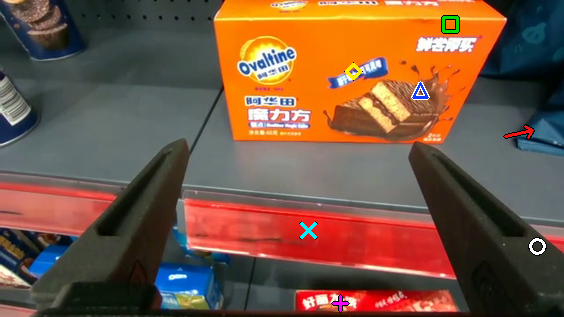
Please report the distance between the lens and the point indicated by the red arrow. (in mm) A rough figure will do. 265 mm
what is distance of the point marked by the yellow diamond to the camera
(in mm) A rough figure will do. 224 mm
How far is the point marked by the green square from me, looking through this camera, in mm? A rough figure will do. 196 mm
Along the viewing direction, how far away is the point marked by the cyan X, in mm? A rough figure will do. 226 mm
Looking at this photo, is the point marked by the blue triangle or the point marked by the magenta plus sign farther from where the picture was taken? The point marked by the magenta plus sign
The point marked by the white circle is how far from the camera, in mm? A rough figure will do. 72 mm
